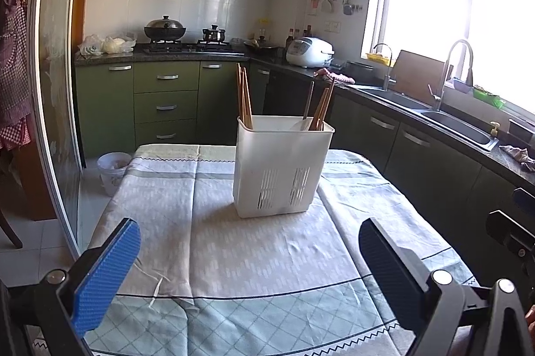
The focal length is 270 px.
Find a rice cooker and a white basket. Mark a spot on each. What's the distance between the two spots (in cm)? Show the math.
Rice cooker: pixel (305, 52), depth: about 165.1 cm
White basket: pixel (278, 163), depth: about 39.1 cm
Gap across the image: about 72.8 cm
Depth gap = 165.1 - 39.1 = 126.0 cm
Straight-line distance = sqrt(gap across the image^2 + depth gap^2) = sqrt(72.8^2 + 126.0^2) = 145.5 cm
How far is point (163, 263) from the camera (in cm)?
31.8
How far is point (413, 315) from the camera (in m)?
0.060
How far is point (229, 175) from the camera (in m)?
0.545
